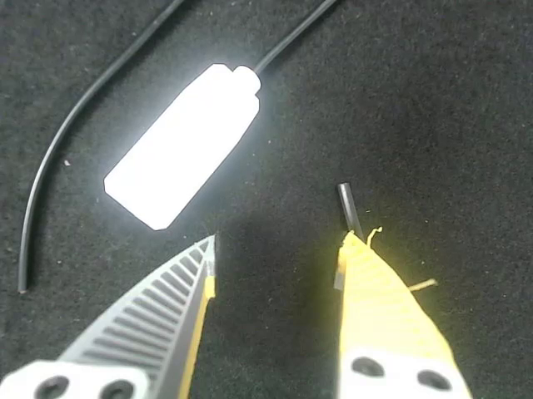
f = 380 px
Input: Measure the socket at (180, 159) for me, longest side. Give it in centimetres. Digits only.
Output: 5.5
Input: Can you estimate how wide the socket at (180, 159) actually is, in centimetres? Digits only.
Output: 2.1
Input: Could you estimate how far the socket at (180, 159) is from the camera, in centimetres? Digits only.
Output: 10.3
